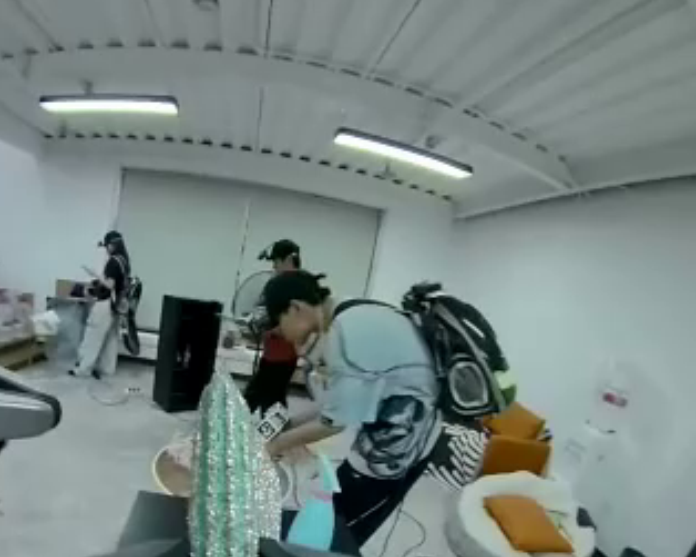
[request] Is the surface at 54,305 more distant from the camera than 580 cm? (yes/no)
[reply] no
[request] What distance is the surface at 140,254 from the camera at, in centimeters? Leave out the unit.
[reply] 387.6
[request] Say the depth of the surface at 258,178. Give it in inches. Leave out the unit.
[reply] 165.0
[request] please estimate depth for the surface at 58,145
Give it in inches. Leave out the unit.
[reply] 135.6
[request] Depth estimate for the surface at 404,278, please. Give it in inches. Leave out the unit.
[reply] 184.0
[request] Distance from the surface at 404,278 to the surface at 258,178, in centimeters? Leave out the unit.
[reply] 225.2
